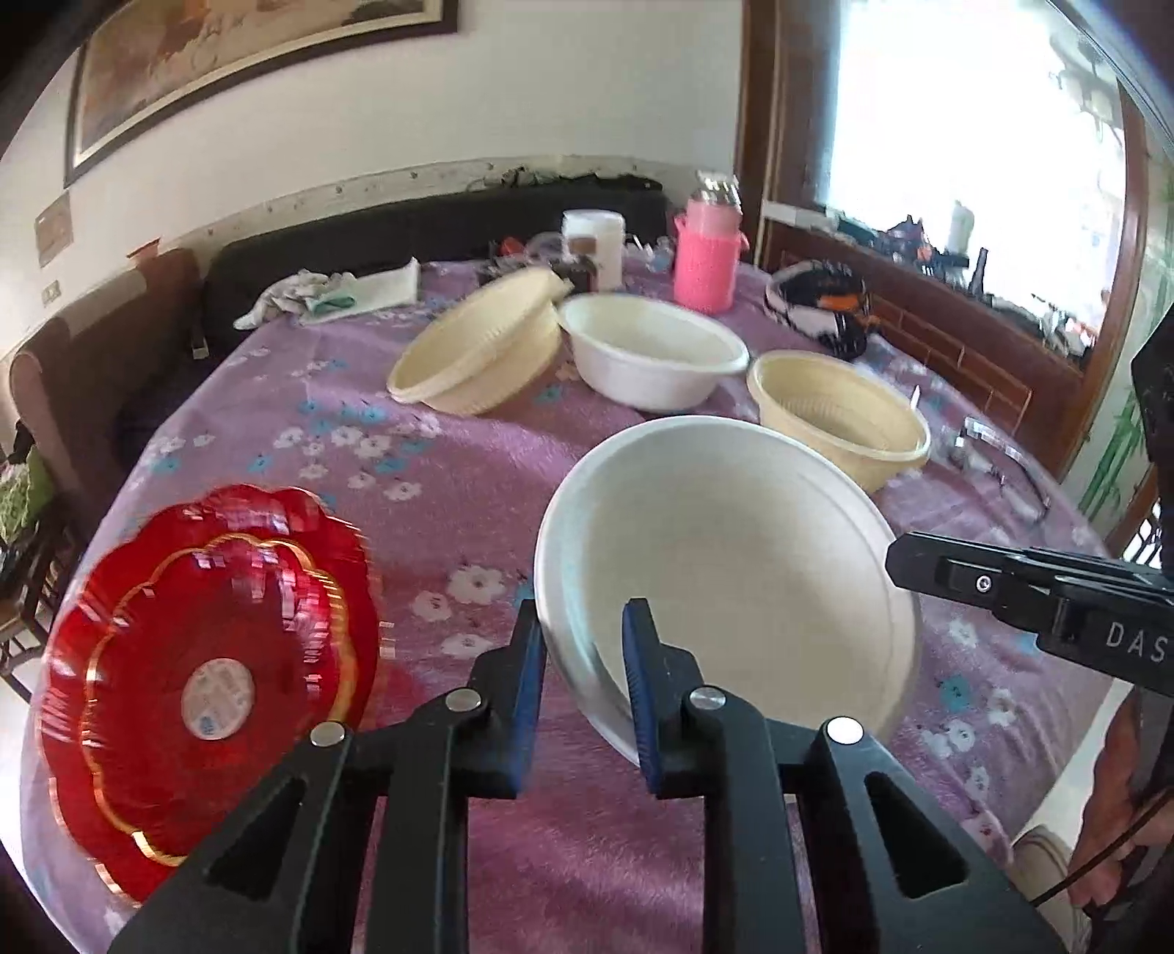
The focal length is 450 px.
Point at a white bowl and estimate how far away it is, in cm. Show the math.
Position in the image: (654, 372)
Endpoints: (570, 335), (727, 374)
Size in the image = √((727 − 570)² + (374 − 335)²) = 162 px
Actual size ≈ 11.1 cm
Depth = focal length × actual size ÷ size in the image = 450 × 11.1 ÷ 162 = 30.8 cm
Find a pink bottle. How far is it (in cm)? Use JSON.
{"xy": [711, 243], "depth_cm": 47.6}
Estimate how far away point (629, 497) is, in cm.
15.7
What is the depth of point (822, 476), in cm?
16.2
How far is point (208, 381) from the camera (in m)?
0.379
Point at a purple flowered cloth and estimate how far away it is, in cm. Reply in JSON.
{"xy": [585, 862], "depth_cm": 11.2}
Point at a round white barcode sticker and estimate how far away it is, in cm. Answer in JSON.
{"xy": [221, 687], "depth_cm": 14.5}
